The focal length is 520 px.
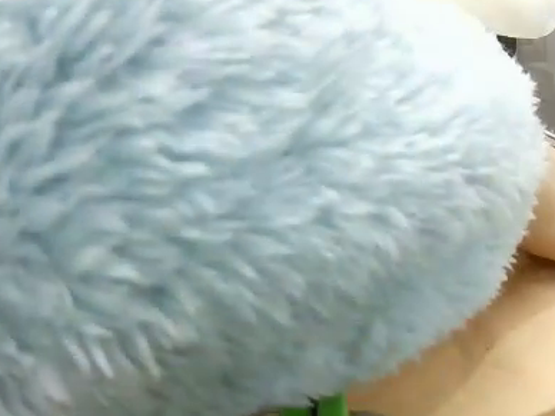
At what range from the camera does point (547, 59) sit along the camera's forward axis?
3.20 metres

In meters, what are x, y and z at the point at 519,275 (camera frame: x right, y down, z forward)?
(0.111, 0.030, 0.218)

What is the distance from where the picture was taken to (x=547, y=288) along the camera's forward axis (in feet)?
0.68

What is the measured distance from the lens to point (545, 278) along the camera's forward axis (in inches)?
8.38

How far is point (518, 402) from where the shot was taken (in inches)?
6.06

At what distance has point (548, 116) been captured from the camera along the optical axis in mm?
3336

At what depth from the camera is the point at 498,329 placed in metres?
0.19

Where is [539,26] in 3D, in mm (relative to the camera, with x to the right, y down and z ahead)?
(325, -229, 562)

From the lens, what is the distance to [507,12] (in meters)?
0.57

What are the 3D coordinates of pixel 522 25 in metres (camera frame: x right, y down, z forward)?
(0.304, -0.231, 0.569)

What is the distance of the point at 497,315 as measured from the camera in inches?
7.73

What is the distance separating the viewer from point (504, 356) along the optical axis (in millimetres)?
174
